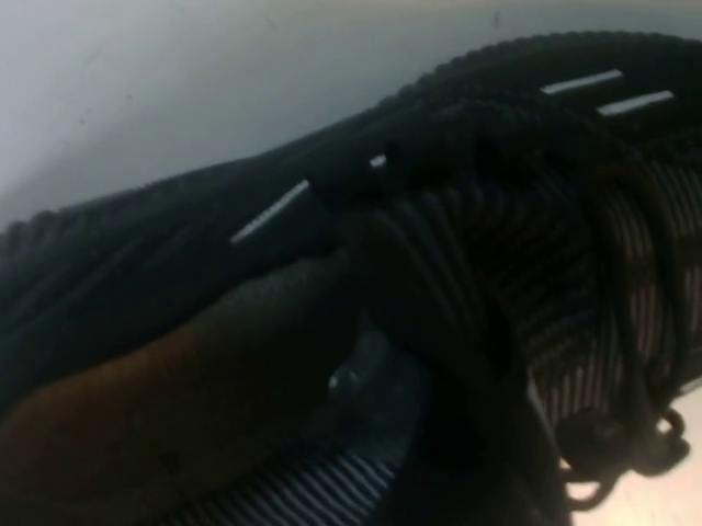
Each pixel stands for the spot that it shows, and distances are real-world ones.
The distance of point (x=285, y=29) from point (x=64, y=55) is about 5.8 centimeters.
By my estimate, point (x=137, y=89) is 17.7 centimeters from the camera.
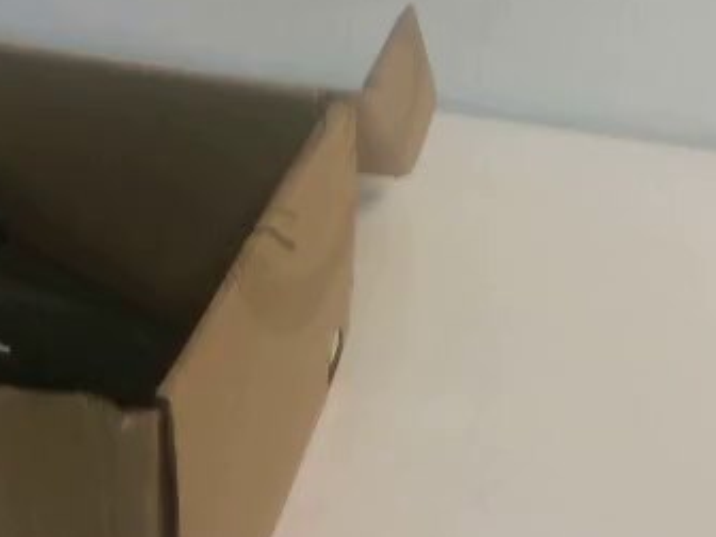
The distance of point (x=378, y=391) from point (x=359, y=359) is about 2.4 centimeters.
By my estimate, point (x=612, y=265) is 62.6 centimeters from the camera.
